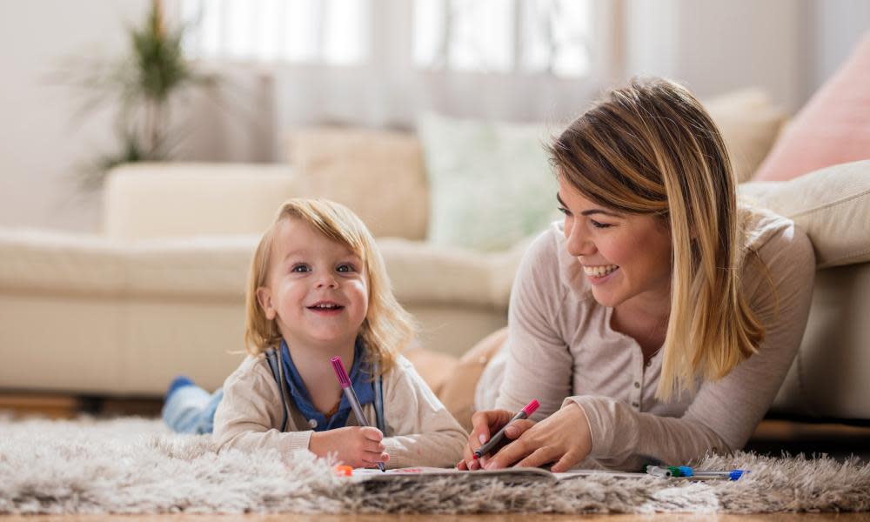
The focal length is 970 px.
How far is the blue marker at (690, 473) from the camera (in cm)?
124.4
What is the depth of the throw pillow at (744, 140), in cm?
289.3
